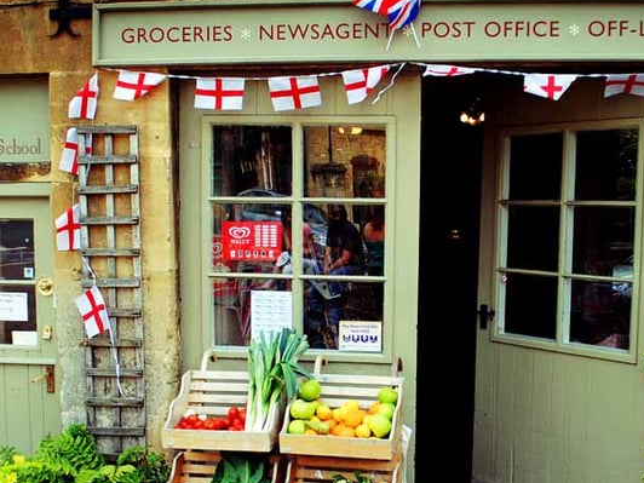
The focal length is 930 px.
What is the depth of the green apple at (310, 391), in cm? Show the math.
Edge pixels: (298, 390), (321, 390)
Real span ~ 13.0 cm
Span in pixels = 321 - 298 = 23 px
Distance = focal length * real span / span in pixels = 930 * 13.0 / 23 = 525.7 cm
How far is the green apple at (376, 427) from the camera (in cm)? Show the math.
Edge pixels: (364, 423), (391, 423)
Real span ~ 14.3 cm
Span in pixels = 391 - 364 = 27 px
Distance = focal length * real span / span in pixels = 930 * 14.3 / 27 = 492.6 cm
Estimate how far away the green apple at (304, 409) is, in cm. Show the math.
Edge pixels: (289, 409), (316, 409)
Real span ~ 14.3 cm
Span in pixels = 316 - 289 = 27 px
Distance = focal length * real span / span in pixels = 930 * 14.3 / 27 = 492.6 cm
